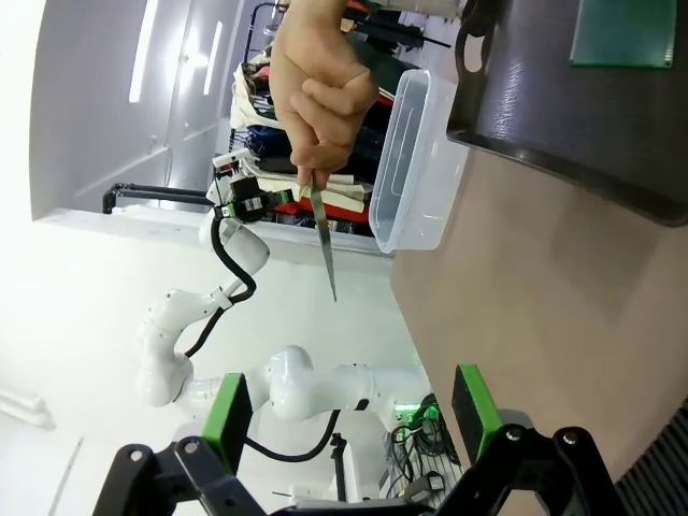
Guess how far the surface at x=414, y=287 is from the lens. No need to be exact. Tell me briefly.
Answer: Roughly 799 mm.
ok so the surface at x=411, y=485 and the surface at x=56, y=500, which one is further away from the camera in this shot
Tell me briefly.
Answer: The surface at x=56, y=500, it's more distant.
Tell me the distance between the surface at x=411, y=485 and the surface at x=621, y=292. No need to be exact. Tell me briefly.
Answer: Roughly 753 mm in a straight line.
Between the surface at x=414, y=287 and the surface at x=56, y=500, how far is it? No need to be exact. Tell me briefly.
Answer: The distance is about 3030 mm.
